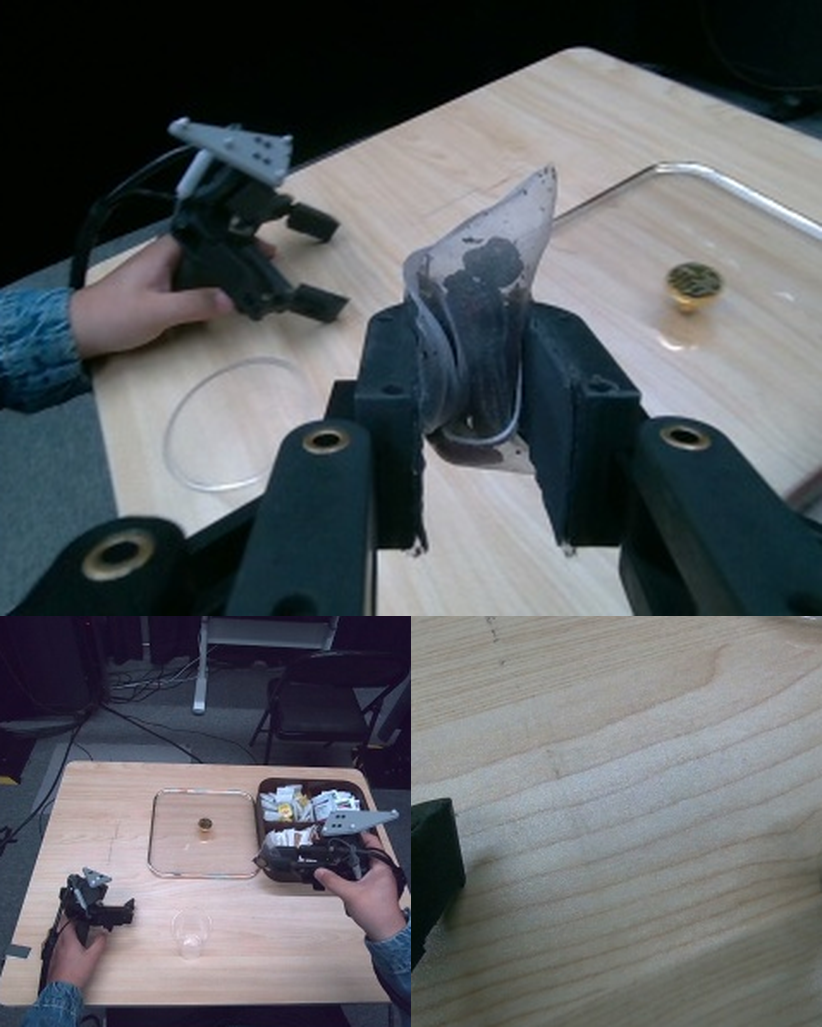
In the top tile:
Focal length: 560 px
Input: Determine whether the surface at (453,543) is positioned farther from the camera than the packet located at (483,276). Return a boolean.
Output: true
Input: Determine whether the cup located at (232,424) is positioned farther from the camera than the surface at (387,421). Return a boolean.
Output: true
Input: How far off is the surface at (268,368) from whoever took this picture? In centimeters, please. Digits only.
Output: 40.1
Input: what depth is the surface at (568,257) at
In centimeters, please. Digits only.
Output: 42.2
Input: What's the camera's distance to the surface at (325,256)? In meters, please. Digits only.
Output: 0.476
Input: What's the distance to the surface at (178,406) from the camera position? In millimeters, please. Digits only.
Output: 392
